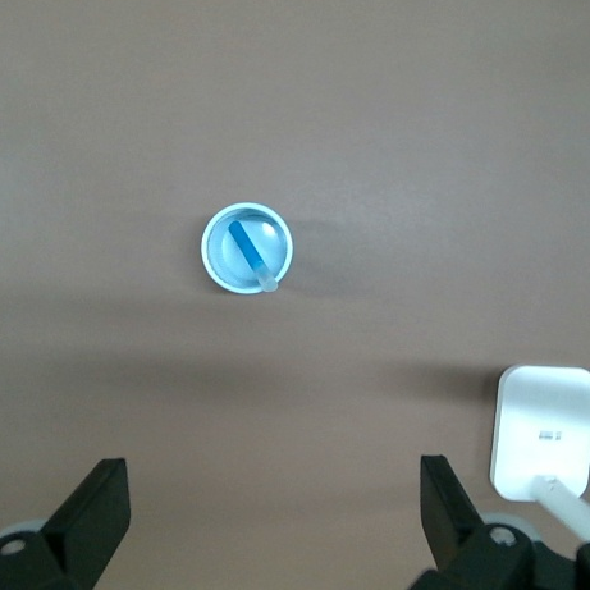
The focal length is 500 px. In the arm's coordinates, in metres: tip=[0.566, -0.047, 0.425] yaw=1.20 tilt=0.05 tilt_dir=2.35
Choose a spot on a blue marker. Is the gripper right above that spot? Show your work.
Blue marker: pixel (255, 260)
Where the gripper would land: (287, 311)
Gap right in the picture ≈ -0.031 m
Gap up in the picture ≈ 0.062 m
Picture right, in the arm's axes = (cos(yaw), sin(yaw)) = (cos(1.20), sin(1.20)) = (0.362, 0.932)
Picture up, in the arm's axes = (-sin(yaw), cos(yaw)) = (-0.932, 0.362)
Move = gap right × picture right + gap up × picture up = -0.031 × (0.362, 0.932) + 0.062 × (-0.932, 0.362) = (-0.069, -0.006) m
Goal = tip + move = (0.566, -0.047) + (-0.069, -0.006) = (0.497, -0.053) m
Length of the move = √((-0.069)² + (-0.006)²) = 0.069 m
Lined up (within 0.02 m)? 0.069 ≥ 0.02, so no
